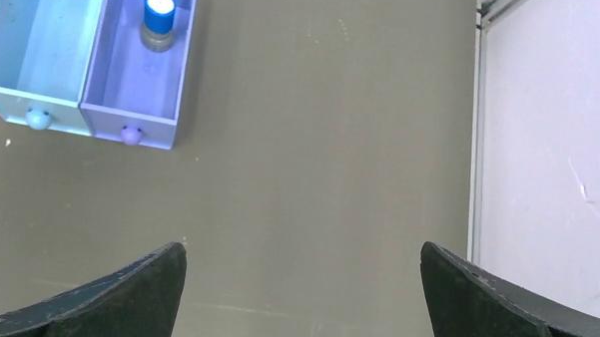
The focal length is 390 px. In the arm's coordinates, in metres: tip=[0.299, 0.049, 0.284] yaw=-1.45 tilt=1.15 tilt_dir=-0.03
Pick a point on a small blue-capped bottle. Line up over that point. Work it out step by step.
Small blue-capped bottle: at (158, 36)
Where the gripper would land: (220, 278)
Error right in the picture ≈ -0.082 m
Error up in the picture ≈ 0.234 m
Picture right, in the arm's axes = (cos(yaw), sin(yaw)) = (cos(-1.45), sin(-1.45)) = (0.121, -0.993)
Picture up, in the arm's axes = (-sin(yaw), cos(yaw)) = (0.993, 0.121)
Move = error right × picture right + error up × picture up = -0.082 × (0.121, -0.993) + 0.234 × (0.993, 0.121) = (0.222, 0.110) m
Goal = tip + move = (0.299, 0.049) + (0.222, 0.110) = (0.521, 0.159) m
Distance to move = √(0.222² + 0.110²) = 0.248 m
Lined up already (within 0.02 m)? 0.248 ≥ 0.02, so no
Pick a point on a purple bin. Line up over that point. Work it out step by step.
Purple bin: at (131, 99)
Where the gripper would land: (220, 278)
Error right in the picture ≈ -0.103 m
Error up in the picture ≈ 0.176 m
Picture right, in the arm's axes = (cos(yaw), sin(yaw)) = (cos(-1.45), sin(-1.45)) = (0.121, -0.993)
Picture up, in the arm's axes = (-sin(yaw), cos(yaw)) = (0.993, 0.121)
Move = error right × picture right + error up × picture up = -0.103 × (0.121, -0.993) + 0.176 × (0.993, 0.121) = (0.162, 0.124) m
Goal = tip + move = (0.299, 0.049) + (0.162, 0.124) = (0.461, 0.173) m
Distance to move = √(0.162² + 0.124²) = 0.204 m
Lined up already (within 0.02 m)? 0.204 ≥ 0.02, so no
